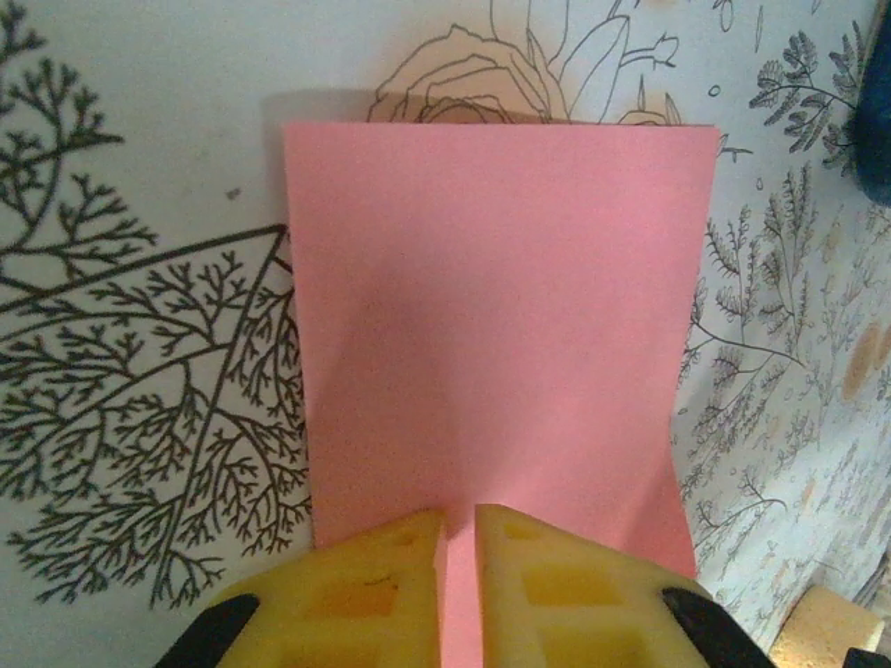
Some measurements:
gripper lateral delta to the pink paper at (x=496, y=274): Right by 0.005 m
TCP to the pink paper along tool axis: 0.011 m
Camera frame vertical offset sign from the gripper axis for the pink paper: Up
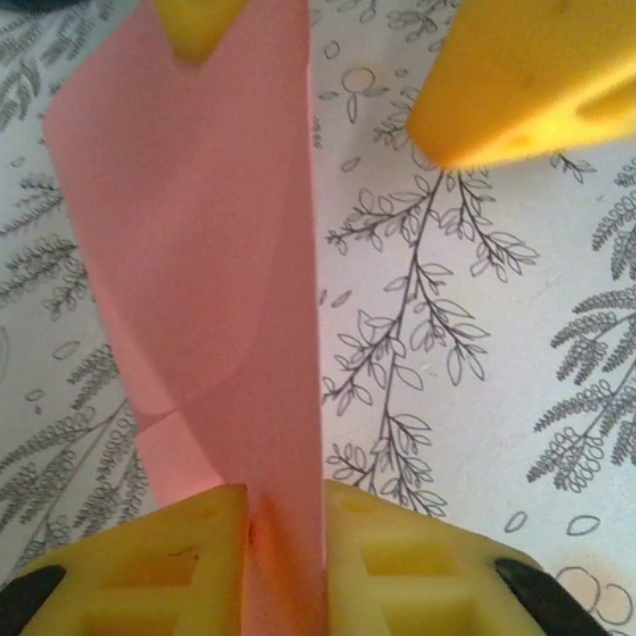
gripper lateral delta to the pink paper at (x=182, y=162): Left by 0.024 m
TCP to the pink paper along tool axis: 0.063 m
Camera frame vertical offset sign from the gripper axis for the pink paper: Up
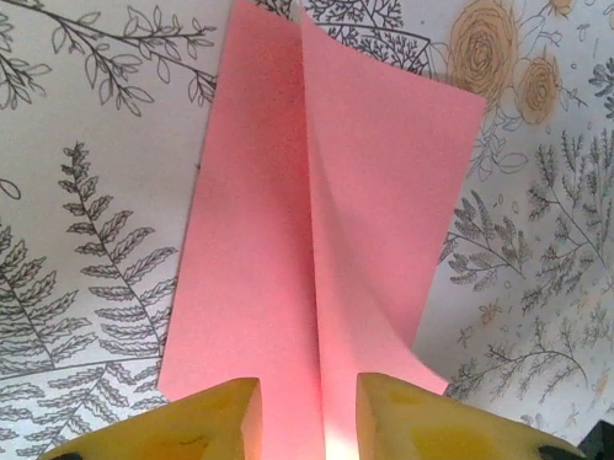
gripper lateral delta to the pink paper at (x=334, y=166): Right by 0.008 m
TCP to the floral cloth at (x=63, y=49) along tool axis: 0.031 m
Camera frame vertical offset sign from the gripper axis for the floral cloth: Up
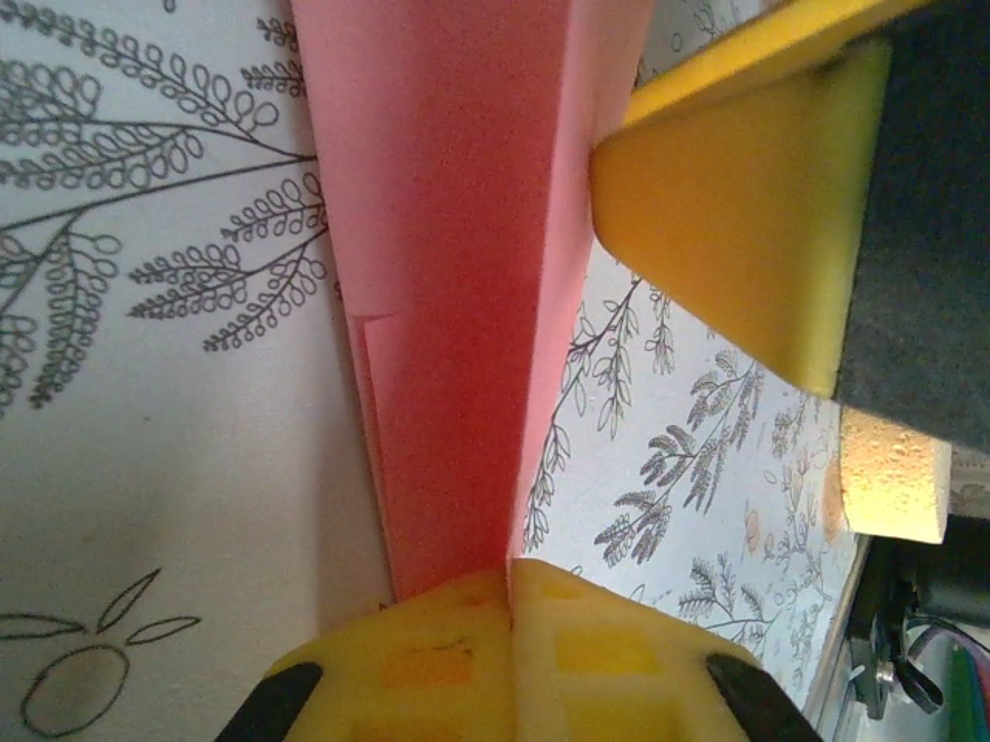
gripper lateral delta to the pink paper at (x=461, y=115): Left by 0.006 m
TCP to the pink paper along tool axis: 0.008 m
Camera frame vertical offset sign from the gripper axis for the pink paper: Up
